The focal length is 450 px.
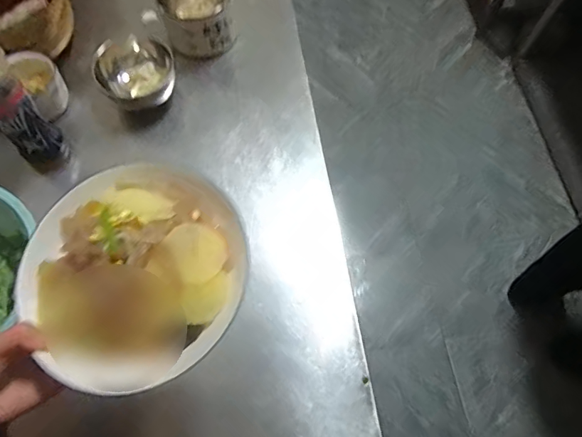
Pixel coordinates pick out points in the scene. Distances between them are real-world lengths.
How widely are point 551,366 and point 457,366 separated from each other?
29.0cm

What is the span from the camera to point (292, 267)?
0.674m

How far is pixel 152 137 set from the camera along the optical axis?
2.506 ft

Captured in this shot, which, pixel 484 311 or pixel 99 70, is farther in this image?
pixel 484 311

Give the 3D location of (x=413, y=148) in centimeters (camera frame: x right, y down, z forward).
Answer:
(46.5, -26.6, 169.7)

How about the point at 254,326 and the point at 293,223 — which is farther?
the point at 293,223

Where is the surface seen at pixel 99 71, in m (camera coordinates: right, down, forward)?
(-0.304, -0.233, 0.709)

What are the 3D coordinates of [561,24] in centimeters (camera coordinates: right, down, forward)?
(99.6, -71.3, 164.8)

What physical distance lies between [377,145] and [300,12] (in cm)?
73.4

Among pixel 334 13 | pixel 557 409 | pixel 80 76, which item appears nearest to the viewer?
pixel 80 76

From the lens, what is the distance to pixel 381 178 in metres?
1.628

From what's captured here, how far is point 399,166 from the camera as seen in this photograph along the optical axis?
65.22 inches

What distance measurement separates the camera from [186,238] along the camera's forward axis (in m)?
0.381

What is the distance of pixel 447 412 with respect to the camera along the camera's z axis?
130.8 cm

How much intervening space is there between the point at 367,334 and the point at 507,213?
67.1cm

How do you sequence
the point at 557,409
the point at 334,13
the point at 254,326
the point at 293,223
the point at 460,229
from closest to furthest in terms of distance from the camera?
the point at 254,326, the point at 293,223, the point at 557,409, the point at 460,229, the point at 334,13

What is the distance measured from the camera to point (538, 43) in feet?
5.601

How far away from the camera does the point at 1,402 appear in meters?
0.381

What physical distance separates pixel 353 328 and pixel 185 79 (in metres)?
0.516

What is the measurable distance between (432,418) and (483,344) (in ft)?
0.920

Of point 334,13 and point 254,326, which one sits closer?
point 254,326

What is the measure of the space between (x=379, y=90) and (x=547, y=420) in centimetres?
127.0

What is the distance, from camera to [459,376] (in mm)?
1356
